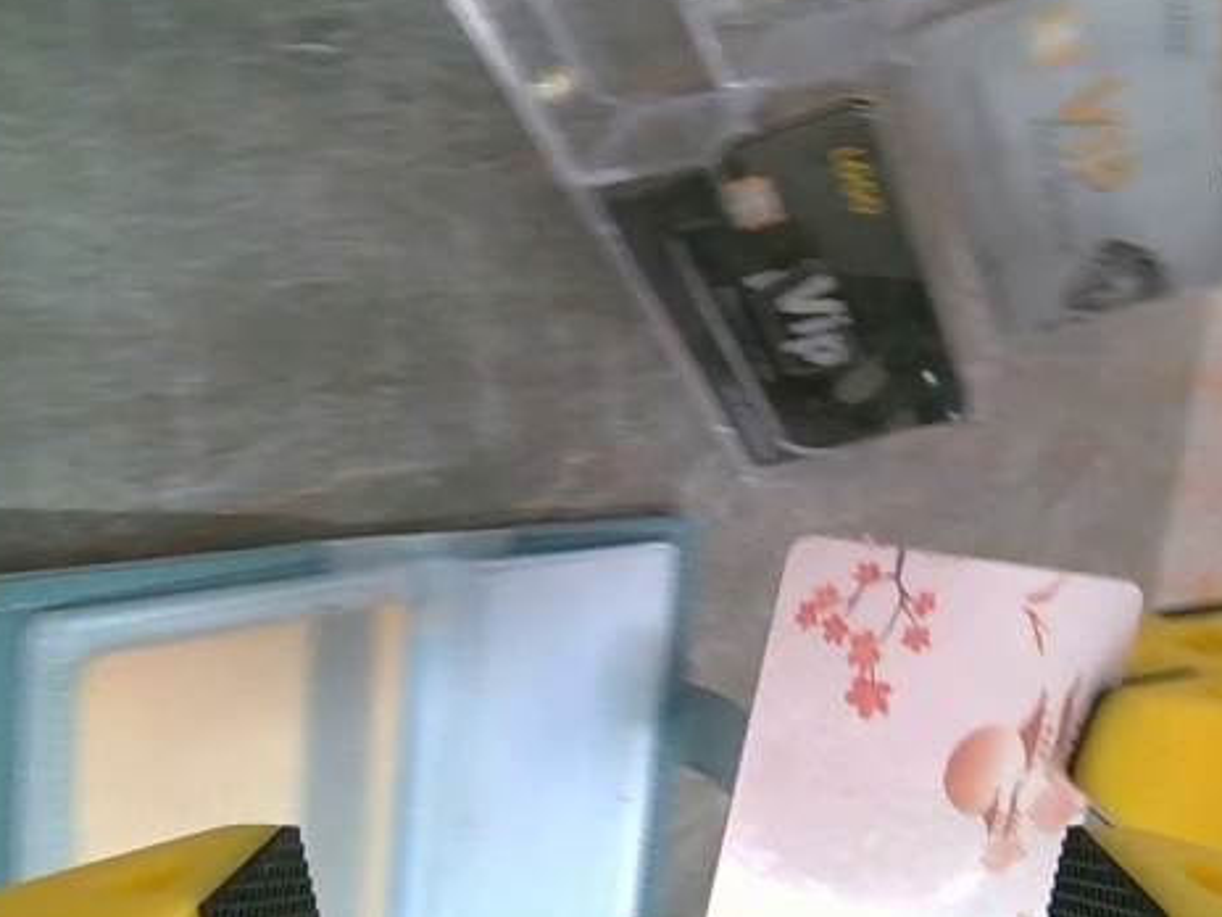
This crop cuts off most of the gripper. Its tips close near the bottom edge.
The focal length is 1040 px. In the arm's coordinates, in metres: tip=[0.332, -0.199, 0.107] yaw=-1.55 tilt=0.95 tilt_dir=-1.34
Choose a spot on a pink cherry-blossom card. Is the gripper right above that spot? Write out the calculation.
Pink cherry-blossom card: at (917, 831)
Spot straight below the gripper: (199, 652)
Gap right in the picture ≈ 0.050 m
Gap up in the picture ≈ -0.022 m
Picture right, in the arm's axes = (cos(yaw), sin(yaw)) = (cos(-1.55), sin(-1.55)) = (0.021, -1.000)
Picture up, in the arm's axes = (-sin(yaw), cos(yaw)) = (1.000, 0.021)
Move = gap right × picture right + gap up × picture up = 0.050 × (0.021, -1.000) + (-0.022) × (1.000, 0.021) = (-0.021, -0.050) m
Goal = tip + move = (0.332, -0.199) + (-0.021, -0.050) = (0.311, -0.249) m
Length of the move = √((-0.021)² + (-0.050)²) = 0.054 m
Lined up (within 0.02 m)? 0.054 ≥ 0.02, so no
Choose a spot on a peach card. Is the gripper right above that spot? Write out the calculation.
Peach card: at (233, 739)
Spot straight below the gripper: (199, 652)
Gap right in the picture ≈ 0.003 m
Gap up in the picture ≈ -0.014 m
Picture right, in the arm's axes = (cos(yaw), sin(yaw)) = (cos(-1.55), sin(-1.55)) = (0.021, -1.000)
Picture up, in the arm's axes = (-sin(yaw), cos(yaw)) = (1.000, 0.021)
Move = gap right × picture right + gap up × picture up = 0.003 × (0.021, -1.000) + (-0.014) × (1.000, 0.021) = (-0.014, -0.003) m
Goal = tip + move = (0.332, -0.199) + (-0.014, -0.003) = (0.318, -0.202) m
Length of the move = √((-0.014)² + (-0.003)²) = 0.014 m
Lined up (within 0.02 m)? 0.014 < 0.02, so yes
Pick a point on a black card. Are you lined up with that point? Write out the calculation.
Black card: at (817, 291)
Spot straight below the gripper: (199, 652)
Gap right in the picture ≈ 0.130 m
Gap up in the picture ≈ 0.039 m
Picture right, in the arm's axes = (cos(yaw), sin(yaw)) = (cos(-1.55), sin(-1.55)) = (0.021, -1.000)
Picture up, in the arm's axes = (-sin(yaw), cos(yaw)) = (1.000, 0.021)
Move = gap right × picture right + gap up × picture up = 0.130 × (0.021, -1.000) + 0.039 × (1.000, 0.021) = (0.042, -0.129) m
Goal = tip + move = (0.332, -0.199) + (0.042, -0.129) = (0.374, -0.328) m
Length of the move = √(0.042² + (-0.129)²) = 0.136 m
Lined up (within 0.02 m)? 0.136 ≥ 0.02, so no
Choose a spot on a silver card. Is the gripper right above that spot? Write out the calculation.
Silver card: at (1102, 119)
Spot straight below the gripper: (199, 652)
Gap right in the picture ≈ 0.167 m
Gap up in the picture ≈ 0.073 m
Picture right, in the arm's axes = (cos(yaw), sin(yaw)) = (cos(-1.55), sin(-1.55)) = (0.021, -1.000)
Picture up, in the arm's axes = (-sin(yaw), cos(yaw)) = (1.000, 0.021)
Move = gap right × picture right + gap up × picture up = 0.167 × (0.021, -1.000) + 0.073 × (1.000, 0.021) = (0.077, -0.165) m
Goal = tip + move = (0.332, -0.199) + (0.077, -0.165) = (0.409, -0.364) m
Length of the move = √(0.077² + (-0.165)²) = 0.182 m
Lined up (within 0.02 m)? 0.182 ≥ 0.02, so no
